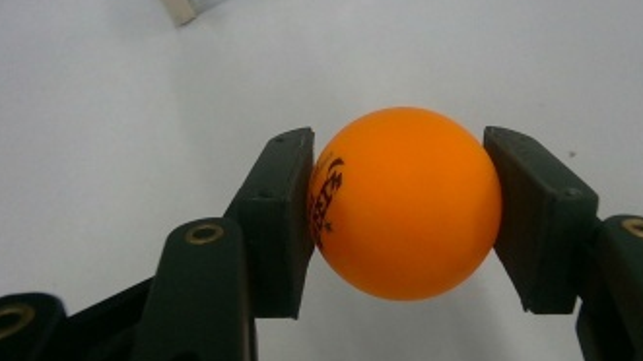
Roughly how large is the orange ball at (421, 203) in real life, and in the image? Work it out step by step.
Actual size: about 4.1 cm
Opposite edges: (309, 203), (502, 203)
Size in pixels = 502 - 309 = 193 px
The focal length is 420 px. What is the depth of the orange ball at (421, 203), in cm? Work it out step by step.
Distance = focal length * actual size / size in pixels = 420 * 4.1 / 193 = 8.9 cm
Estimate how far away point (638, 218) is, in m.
0.07
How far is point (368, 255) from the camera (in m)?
0.09
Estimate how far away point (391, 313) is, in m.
0.16
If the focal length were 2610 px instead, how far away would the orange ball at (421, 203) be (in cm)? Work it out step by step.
Distance = focal length * actual size / size in pixels = 2610 * 4.1 / 193 = 55.4 cm
